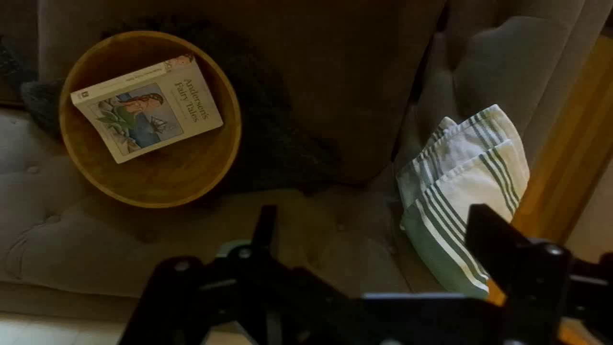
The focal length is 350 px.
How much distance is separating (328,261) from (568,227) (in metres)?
1.388

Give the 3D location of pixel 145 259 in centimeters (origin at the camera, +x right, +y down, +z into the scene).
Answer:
(-30.9, 16.2, 66.9)

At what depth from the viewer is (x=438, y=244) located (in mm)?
682

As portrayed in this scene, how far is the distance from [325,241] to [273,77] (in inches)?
14.61

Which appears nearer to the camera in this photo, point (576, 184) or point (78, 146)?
point (78, 146)

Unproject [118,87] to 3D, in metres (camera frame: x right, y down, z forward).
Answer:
(-0.317, -0.145, 0.589)

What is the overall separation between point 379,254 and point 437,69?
1.359ft

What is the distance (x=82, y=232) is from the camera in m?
0.677

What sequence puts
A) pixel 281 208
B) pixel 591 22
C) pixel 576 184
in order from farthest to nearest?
pixel 576 184 → pixel 281 208 → pixel 591 22

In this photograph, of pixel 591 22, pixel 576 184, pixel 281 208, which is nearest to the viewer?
pixel 591 22

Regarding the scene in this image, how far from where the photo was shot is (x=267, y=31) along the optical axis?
27.88 inches

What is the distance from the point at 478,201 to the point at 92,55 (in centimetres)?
72.6

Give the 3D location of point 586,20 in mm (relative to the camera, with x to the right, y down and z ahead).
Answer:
(447, -247, 564)

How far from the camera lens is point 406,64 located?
0.780 metres

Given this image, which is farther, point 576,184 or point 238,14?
point 576,184

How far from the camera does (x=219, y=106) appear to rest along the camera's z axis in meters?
0.643

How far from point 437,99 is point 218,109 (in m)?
0.444

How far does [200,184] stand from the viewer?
0.614 meters

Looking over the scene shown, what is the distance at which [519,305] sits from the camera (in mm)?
84

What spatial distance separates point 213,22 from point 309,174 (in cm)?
38.8

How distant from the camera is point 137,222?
2.372ft

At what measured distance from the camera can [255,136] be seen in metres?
0.768
